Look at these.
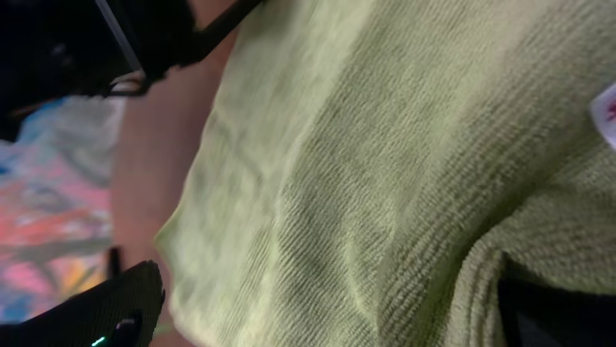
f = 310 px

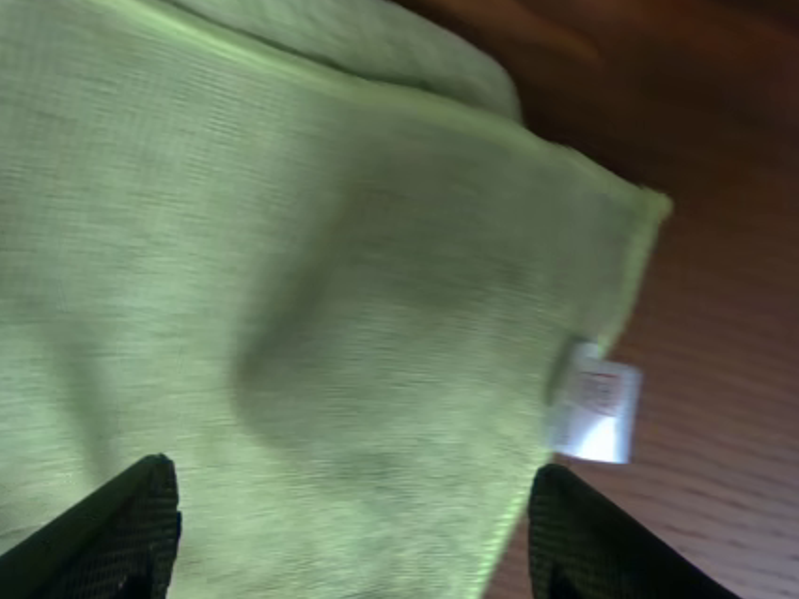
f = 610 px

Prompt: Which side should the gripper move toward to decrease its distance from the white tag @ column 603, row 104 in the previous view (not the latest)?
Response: right

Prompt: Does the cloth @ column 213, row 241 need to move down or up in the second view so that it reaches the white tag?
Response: down

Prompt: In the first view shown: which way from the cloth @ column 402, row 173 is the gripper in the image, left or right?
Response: left

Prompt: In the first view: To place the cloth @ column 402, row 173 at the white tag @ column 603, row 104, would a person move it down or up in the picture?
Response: up

